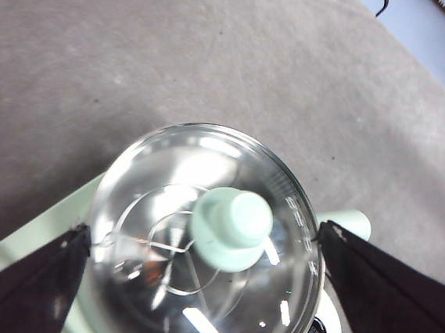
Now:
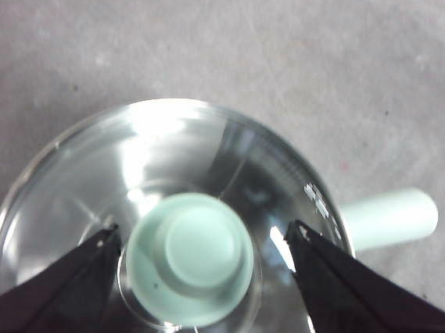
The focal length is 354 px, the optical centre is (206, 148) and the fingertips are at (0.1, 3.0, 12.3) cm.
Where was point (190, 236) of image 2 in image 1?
[244, 208]
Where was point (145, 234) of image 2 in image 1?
[205, 208]
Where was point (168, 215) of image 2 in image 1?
[225, 196]
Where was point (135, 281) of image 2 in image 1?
[196, 238]
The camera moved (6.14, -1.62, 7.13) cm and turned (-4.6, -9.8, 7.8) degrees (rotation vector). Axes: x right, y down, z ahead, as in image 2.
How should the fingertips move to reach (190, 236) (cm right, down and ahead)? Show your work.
Same point in image 1: (244, 208)
Lens distortion: small
Corrected for the turn = (244, 208) rotated by (4.6, 9.8, -7.8) degrees = (312, 171)
Shift in x = 312 - 190 = 122 px
Pixels from centre = 312 - 206 = 106 px
Depth = (focal length * move right - pixels from centre * move ahead) / shift = (354 * 6.14 - 106 * 7.13) / 122 = (2173.56 - 755.78) / 122 = 1417.78 / 122 = 11.6 cm
Right of the camera = (x - centre x) * depth / focal length = (190 - 206) * 11.6 / 354 = -0.5 cm
Down from the camera = (y - centre y) * depth / focal length = (236 - 148) * 11.6 / 354 = 2.9 cm
From the fingertips = (right, down, depth) - fingertips = (-0.5, 2.9, 11.6) - (0.1, 3.0, 12.3) = (-0.6, -0.1, -0.7) cm
Would closing now pinch that exact spot? yes
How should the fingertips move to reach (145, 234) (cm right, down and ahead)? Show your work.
Same point in image 1: (205, 208)
Lens distortion: small
Corrected for the turn = (205, 208) rotated by (4.6, 9.8, -7.8) degrees = (272, 175)
Shift in x = 272 - 145 = 127 px
Pixels from centre = 272 - 206 = 66 px
Depth = (focal length * move right - pixels from centre * move ahead) / shift = (354 * 6.14 - 66 * 7.13) / 127 = (2173.56 - 470.58) / 127 = 1702.98 / 127 = 13.4 cm
Right of the camera = (x - centre x) * depth / focal length = (145 - 206) * 13.4 / 354 = -2.3 cm
Down from the camera = (y - centre y) * depth / focal length = (234 - 148) * 13.4 / 354 = 3.3 cm
From the fingertips = (right, down, depth) - fingertips = (-2.3, 3.3, 13.4) - (0.1, 3.0, 12.3) = (-2.4, 0.3, 1.1) cm
Would closing now pinch that exact spot? maybe
